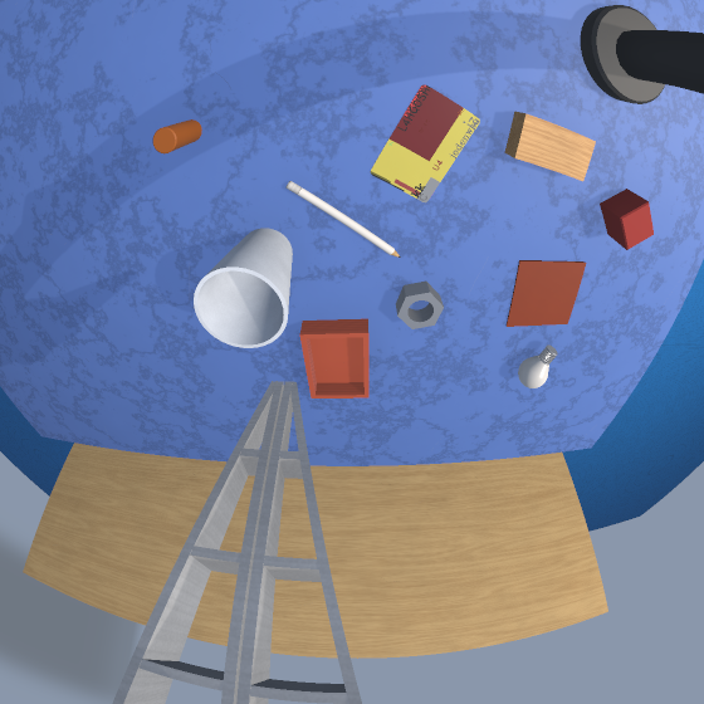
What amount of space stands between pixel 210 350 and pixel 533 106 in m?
0.403

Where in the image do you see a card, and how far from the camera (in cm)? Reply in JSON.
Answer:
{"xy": [425, 143], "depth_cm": 23.7}

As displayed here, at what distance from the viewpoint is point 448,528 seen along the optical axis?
22.18 inches

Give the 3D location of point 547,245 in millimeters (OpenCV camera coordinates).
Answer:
(186, -101, 290)

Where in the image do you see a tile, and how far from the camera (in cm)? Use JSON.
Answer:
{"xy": [544, 292], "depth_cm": 32.2}

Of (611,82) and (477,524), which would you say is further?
(477,524)

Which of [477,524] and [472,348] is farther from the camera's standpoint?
[477,524]

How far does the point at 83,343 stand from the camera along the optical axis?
0.377 metres

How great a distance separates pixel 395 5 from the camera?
162 millimetres

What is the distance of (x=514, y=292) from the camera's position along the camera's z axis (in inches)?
12.77

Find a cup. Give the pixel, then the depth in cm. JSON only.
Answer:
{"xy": [244, 296], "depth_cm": 28.8}

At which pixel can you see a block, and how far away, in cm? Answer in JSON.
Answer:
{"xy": [550, 146], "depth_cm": 21.0}

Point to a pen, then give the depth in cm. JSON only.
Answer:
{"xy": [341, 218], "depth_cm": 27.5}

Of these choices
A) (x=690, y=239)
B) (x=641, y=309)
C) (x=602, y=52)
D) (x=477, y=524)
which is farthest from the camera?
(x=477, y=524)

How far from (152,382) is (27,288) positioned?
0.736 ft

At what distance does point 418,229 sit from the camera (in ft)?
0.944

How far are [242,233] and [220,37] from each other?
0.173 metres

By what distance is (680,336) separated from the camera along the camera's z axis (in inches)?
57.07

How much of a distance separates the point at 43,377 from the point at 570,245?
753mm

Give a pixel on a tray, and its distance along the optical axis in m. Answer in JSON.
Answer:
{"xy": [336, 357], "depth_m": 0.384}

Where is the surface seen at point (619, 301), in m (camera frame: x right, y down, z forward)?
(0.311, -0.059, 0.326)

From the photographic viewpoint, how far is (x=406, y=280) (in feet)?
1.059

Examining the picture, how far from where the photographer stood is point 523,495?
0.597 meters
